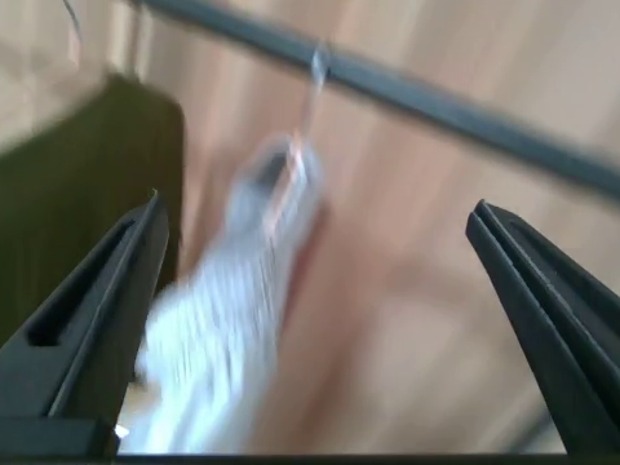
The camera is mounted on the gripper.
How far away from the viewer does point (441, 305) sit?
Point (441, 305) sits about 62.6 centimetres away.

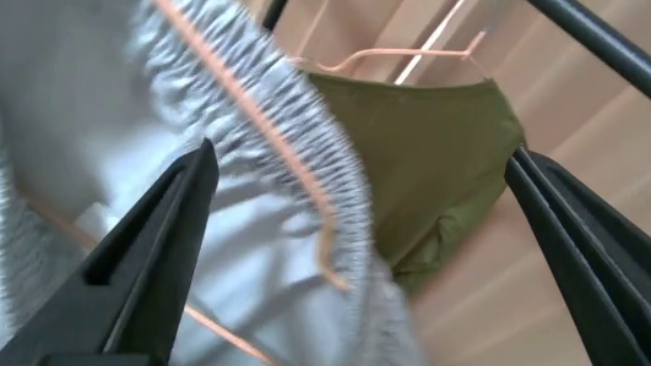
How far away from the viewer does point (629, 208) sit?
Point (629, 208) sits about 49.9 centimetres away.

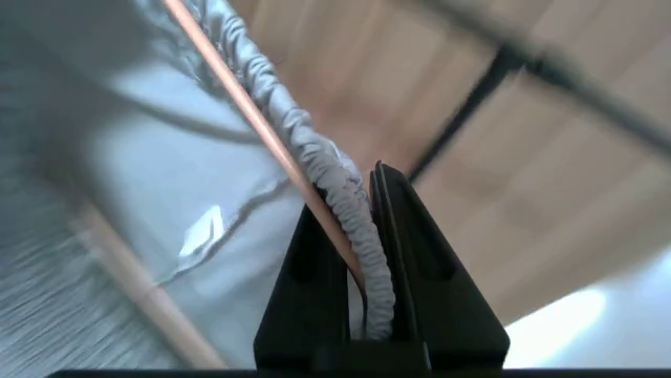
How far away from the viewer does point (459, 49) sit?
Point (459, 49) sits about 59.7 centimetres away.

